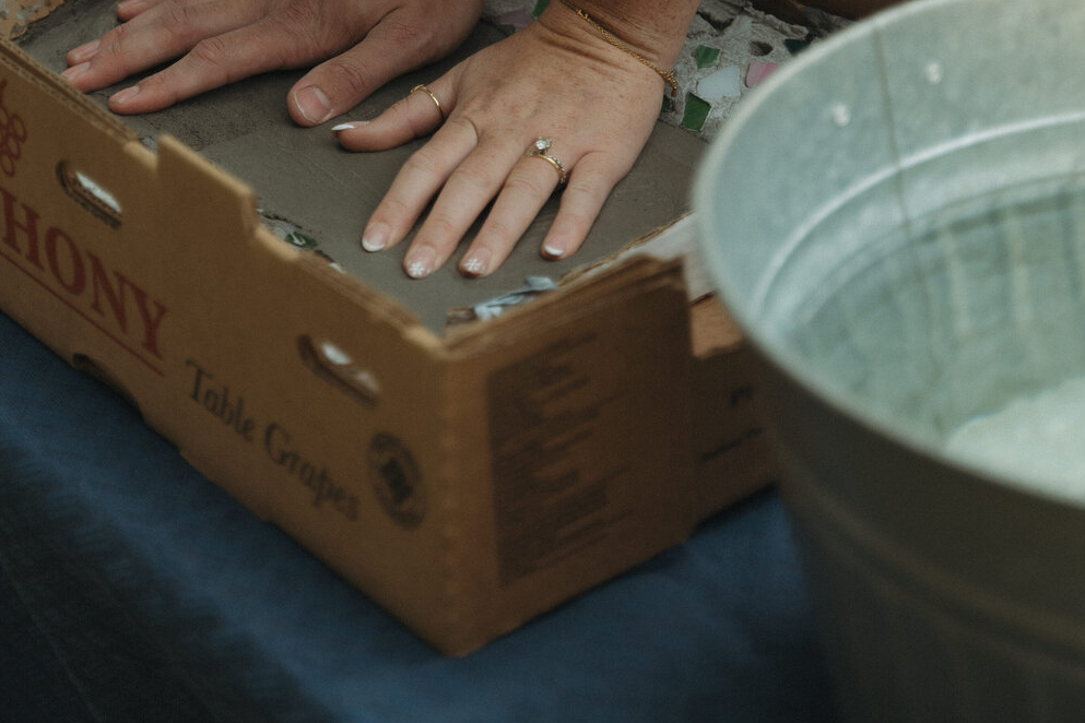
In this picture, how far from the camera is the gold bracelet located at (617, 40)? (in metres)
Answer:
Approx. 1.21 m.
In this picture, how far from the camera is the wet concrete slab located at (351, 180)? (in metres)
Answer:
Approx. 1.24 m.
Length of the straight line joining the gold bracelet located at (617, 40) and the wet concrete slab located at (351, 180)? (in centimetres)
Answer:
Approx. 14 cm.
